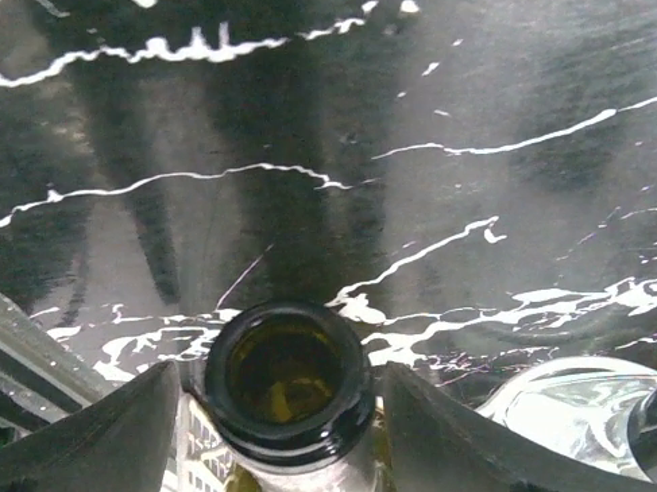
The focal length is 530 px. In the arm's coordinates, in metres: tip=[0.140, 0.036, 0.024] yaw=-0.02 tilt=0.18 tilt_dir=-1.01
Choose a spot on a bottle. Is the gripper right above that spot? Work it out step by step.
Bottle: pixel (623, 418)
Going straight down, the gripper lands at: (278, 373)
Gap right in the image: about 0.088 m
Gap up in the image: about 0.006 m, ignoring height (the point only appears below the landing spot because of the viewpoint)
Image right, in the arm's axes = (cos(yaw), sin(yaw)) = (cos(-0.02), sin(-0.02)) = (1.000, -0.020)
Image up, in the arm's axes = (-sin(yaw), cos(yaw)) = (0.020, 1.000)
Move = gap right * image right + gap up * image up = 0.088 * (1.000, -0.020) + 0.006 * (0.020, 1.000) = (0.088, 0.004) m
New position = tip + move = (0.140, 0.036) + (0.088, 0.004) = (0.228, 0.040) m
Length of the move = sqrt(0.088^2 + 0.004^2) = 0.088 m
Lined up (within 0.02 m)? 0.088 >= 0.02, so no
